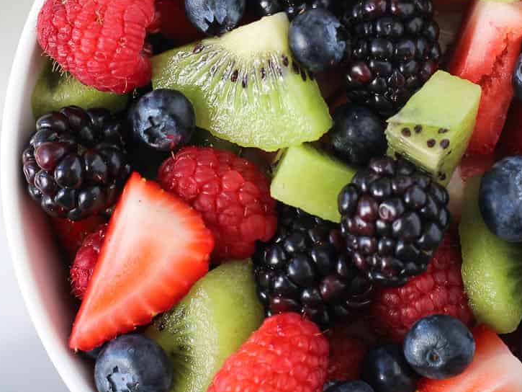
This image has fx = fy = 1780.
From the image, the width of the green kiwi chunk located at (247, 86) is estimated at 2.5 centimetres.
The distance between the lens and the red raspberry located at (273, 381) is 31.4 centimetres.
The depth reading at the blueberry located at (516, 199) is 31.6 centimetres.
